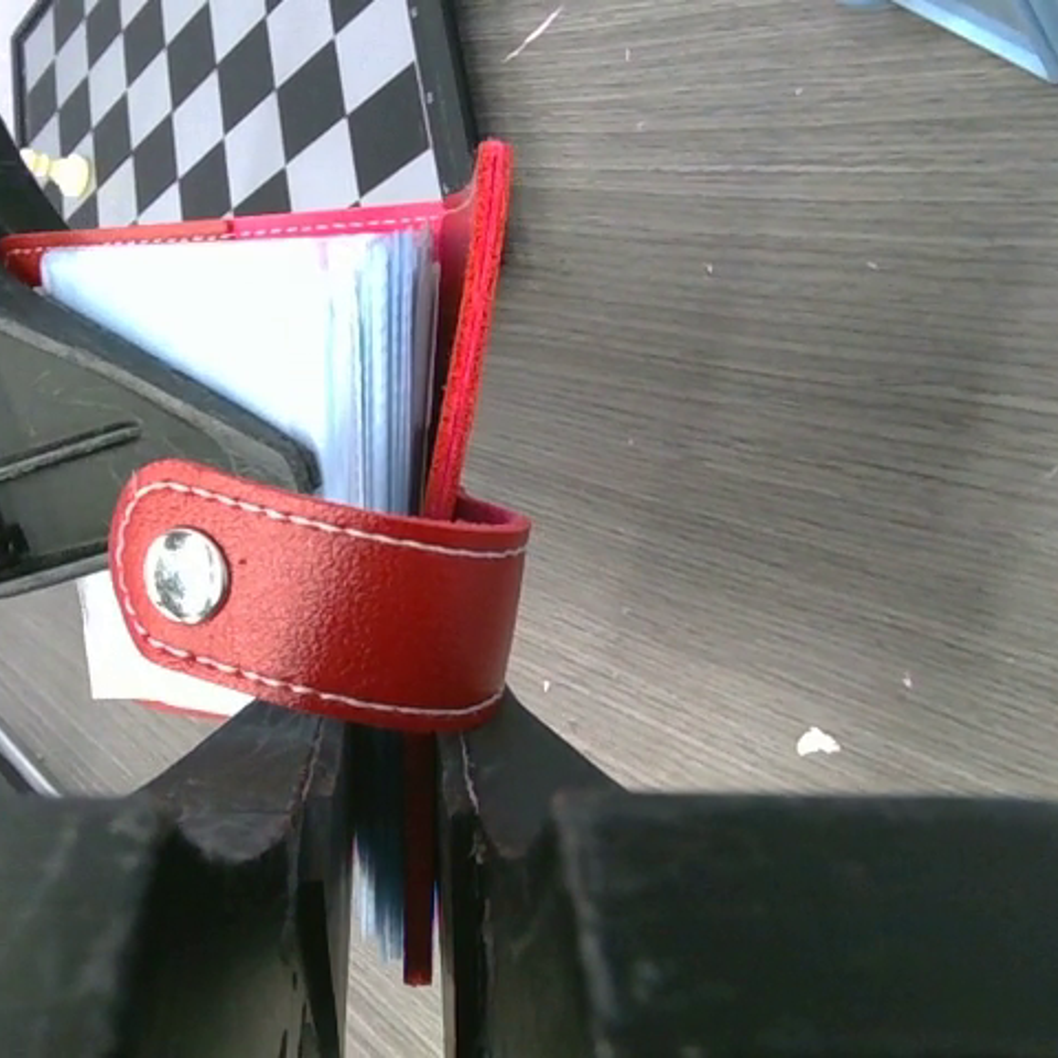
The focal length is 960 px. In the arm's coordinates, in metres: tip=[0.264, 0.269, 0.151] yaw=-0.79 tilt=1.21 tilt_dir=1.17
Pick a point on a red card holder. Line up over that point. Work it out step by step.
Red card holder: pixel (355, 633)
Going straight down, the gripper lands at: (783, 662)
Offset right in the image ≈ 0.040 m (measured parallel to the ground, though from here the point appears left of the landing spot)
Offset up in the image ≈ -0.003 m
Image right, in the arm's axes = (cos(yaw), sin(yaw)) = (cos(-0.79), sin(-0.79)) = (0.704, -0.710)
Image up, in the arm's axes = (-sin(yaw), cos(yaw)) = (0.710, 0.704)
Move = offset right × image right + offset up × image up = 0.040 × (0.704, -0.710) + (-0.003) × (0.710, 0.704) = (0.026, -0.031) m
Target = tip + move = (0.264, 0.269) + (0.026, -0.031) = (0.290, 0.238) m
Distance to move = √(0.026² + (-0.031)²) = 0.040 m
Lined up already (within 0.02 m)? 0.040 ≥ 0.02, so no
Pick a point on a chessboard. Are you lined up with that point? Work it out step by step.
Chessboard: pixel (245, 109)
Going straight down, the gripper lands at: (783, 662)
Offset right in the image ≈ -0.196 m
Offset up in the image ≈ 0.230 m
Image right, in the arm's axes = (cos(yaw), sin(yaw)) = (cos(-0.79), sin(-0.79)) = (0.704, -0.710)
Image up, in the arm's axes = (-sin(yaw), cos(yaw)) = (0.710, 0.704)
Move = offset right × image right + offset up × image up = -0.196 × (0.704, -0.710) + 0.230 × (0.710, 0.704) = (0.025, 0.301) m
Target = tip + move = (0.264, 0.269) + (0.025, 0.301) = (0.289, 0.570) m
Distance to move = √(0.025² + 0.301²) = 0.302 m
Lined up (within 0.02 m)? 0.302 ≥ 0.02, so no
